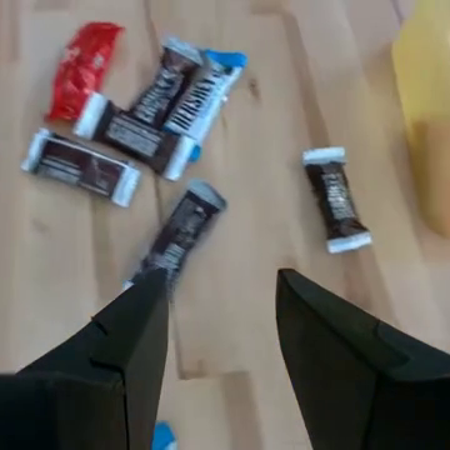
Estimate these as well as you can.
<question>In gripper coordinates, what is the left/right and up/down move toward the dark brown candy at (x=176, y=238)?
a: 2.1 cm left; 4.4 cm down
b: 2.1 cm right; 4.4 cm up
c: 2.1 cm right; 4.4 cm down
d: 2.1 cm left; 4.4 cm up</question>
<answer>a</answer>
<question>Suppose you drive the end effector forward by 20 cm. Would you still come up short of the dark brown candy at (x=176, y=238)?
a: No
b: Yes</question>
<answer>a</answer>
